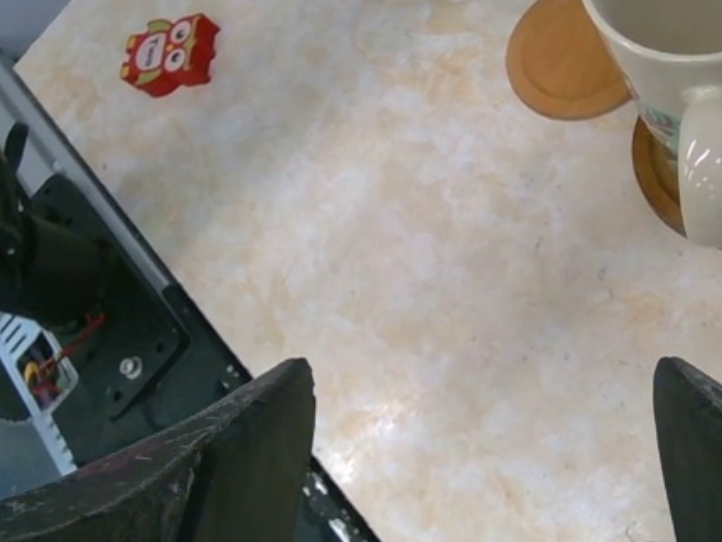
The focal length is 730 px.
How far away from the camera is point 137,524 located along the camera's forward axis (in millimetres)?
81

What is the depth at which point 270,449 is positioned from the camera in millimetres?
123

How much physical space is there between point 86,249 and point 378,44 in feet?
0.752

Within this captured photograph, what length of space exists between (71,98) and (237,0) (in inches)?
6.28

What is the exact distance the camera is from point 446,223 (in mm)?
415

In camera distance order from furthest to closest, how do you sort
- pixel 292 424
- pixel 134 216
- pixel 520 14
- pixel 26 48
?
pixel 26 48, pixel 134 216, pixel 520 14, pixel 292 424

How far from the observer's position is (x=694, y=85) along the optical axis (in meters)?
0.224

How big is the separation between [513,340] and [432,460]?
0.075 meters

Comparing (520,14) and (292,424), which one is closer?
(292,424)

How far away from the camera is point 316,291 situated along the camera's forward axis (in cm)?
44.7

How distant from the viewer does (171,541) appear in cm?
8.8

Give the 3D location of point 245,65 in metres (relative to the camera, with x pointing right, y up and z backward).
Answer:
(-0.079, 0.145, -0.538)

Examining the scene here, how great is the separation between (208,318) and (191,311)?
0.055ft

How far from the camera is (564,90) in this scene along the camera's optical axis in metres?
0.394

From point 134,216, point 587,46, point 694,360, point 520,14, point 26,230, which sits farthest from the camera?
point 134,216

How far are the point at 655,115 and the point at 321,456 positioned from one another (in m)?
0.255

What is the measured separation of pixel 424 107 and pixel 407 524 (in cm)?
24.1

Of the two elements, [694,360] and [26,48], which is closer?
[694,360]

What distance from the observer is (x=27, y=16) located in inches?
28.25

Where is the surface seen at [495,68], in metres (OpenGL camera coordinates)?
(0.080, 0.121, -0.430)

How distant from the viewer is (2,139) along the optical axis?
64.3cm

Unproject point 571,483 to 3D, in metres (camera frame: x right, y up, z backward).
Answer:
(0.100, -0.102, -0.337)
